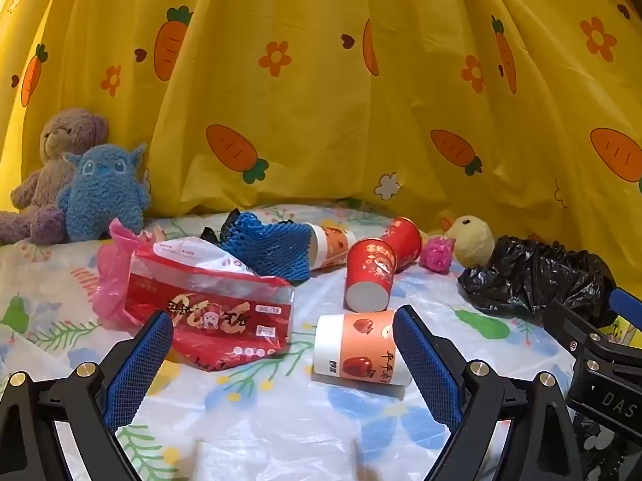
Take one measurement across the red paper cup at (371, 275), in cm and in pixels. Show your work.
Actual size ≈ 5.6 cm
Opposite edges: (346, 273), (393, 277)
Size in pixels = √((393 - 346)² + (277 - 273)²) = 47 px
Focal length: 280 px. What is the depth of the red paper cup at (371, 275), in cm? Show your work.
Distance = focal length · actual size / size in pixels = 280 · 5.6 / 47 = 33.4 cm
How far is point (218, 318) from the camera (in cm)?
24.0
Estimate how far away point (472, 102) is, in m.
0.47
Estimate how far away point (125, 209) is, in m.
0.48
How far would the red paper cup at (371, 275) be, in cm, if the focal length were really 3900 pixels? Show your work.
Distance = focal length · actual size / size in pixels = 3900 · 5.6 / 47 = 464.7 cm
